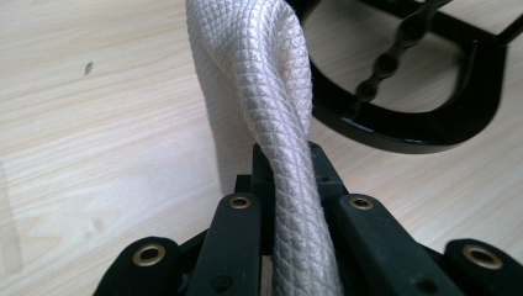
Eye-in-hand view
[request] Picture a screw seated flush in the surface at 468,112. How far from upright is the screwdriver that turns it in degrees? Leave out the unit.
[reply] 3
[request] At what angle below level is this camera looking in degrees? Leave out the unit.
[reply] 62
